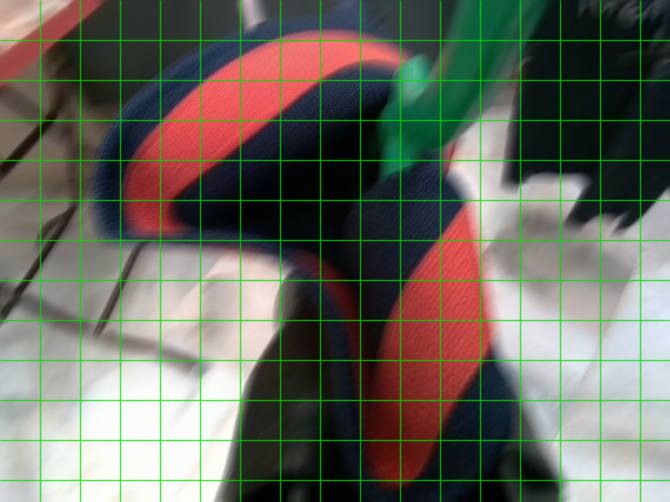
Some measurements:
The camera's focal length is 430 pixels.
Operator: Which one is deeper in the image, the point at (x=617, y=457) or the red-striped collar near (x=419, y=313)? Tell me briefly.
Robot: I'd go with the point at (x=617, y=457).
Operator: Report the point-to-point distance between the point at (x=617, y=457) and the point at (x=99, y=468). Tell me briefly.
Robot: roughly 92.9 centimetres
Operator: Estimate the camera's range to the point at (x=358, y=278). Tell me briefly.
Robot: Estimated at 6.2 centimetres.
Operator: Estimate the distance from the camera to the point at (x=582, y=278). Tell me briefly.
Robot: Somewhere near 94.5 centimetres.
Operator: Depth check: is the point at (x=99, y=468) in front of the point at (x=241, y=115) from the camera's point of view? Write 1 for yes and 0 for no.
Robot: 0
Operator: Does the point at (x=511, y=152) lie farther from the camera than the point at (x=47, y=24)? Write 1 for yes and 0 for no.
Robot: 1
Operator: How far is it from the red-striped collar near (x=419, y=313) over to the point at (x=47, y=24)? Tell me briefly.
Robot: About 59.6 centimetres.
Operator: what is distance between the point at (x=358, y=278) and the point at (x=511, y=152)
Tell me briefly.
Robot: They're about 92.3 centimetres apart.
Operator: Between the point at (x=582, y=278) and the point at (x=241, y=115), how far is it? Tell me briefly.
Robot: Around 104.3 centimetres, point to point.
